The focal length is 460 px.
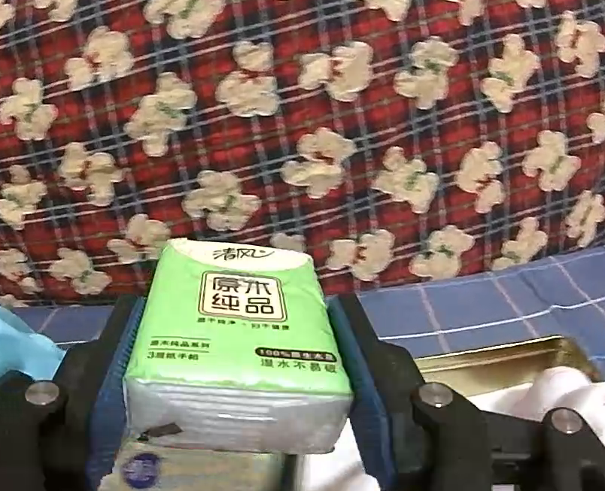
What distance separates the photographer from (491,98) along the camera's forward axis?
460mm

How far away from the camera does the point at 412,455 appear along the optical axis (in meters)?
0.072

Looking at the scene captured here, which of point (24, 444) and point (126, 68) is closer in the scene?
point (24, 444)

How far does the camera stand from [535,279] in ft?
1.587

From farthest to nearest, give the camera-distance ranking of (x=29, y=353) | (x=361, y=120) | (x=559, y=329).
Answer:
(x=361, y=120) → (x=559, y=329) → (x=29, y=353)

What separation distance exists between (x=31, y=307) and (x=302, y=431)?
0.566 meters

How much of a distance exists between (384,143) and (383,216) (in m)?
0.082

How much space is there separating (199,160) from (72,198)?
154 mm

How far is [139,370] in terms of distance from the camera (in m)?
0.088

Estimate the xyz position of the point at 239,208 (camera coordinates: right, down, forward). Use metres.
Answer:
(-0.066, -0.039, 0.483)

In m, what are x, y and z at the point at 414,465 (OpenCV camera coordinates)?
(0.020, 0.037, 0.071)

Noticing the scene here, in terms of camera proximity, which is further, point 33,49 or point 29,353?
point 33,49

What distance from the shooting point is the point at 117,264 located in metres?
0.503

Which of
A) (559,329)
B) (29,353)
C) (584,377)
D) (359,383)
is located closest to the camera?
(359,383)

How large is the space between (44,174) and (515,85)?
1.760 feet

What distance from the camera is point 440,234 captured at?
517 mm

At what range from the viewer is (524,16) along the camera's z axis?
425 mm

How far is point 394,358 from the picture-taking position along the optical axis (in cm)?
9.7

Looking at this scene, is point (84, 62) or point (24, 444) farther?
point (84, 62)

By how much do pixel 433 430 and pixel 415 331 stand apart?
376mm

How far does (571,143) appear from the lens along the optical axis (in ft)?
1.550

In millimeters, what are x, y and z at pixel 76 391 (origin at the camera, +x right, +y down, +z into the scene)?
(-41, 29, 76)

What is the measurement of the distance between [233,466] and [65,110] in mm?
386
